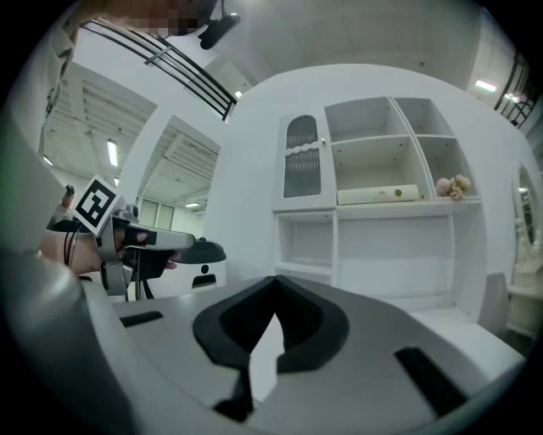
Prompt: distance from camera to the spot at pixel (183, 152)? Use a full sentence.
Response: The spot at pixel (183, 152) has a depth from the camera of 194.1 centimetres.

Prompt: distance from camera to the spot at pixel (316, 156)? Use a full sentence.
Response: The spot at pixel (316, 156) has a depth from the camera of 55.7 centimetres.

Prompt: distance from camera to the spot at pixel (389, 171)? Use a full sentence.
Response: The spot at pixel (389, 171) has a depth from the camera of 54.9 centimetres.

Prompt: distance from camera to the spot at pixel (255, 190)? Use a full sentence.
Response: The spot at pixel (255, 190) has a depth from the camera of 106.7 centimetres.

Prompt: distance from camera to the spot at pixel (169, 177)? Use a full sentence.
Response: The spot at pixel (169, 177) has a depth from the camera of 281.7 centimetres.

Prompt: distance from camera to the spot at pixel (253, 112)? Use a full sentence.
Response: The spot at pixel (253, 112) has a depth from the camera of 147.1 centimetres.

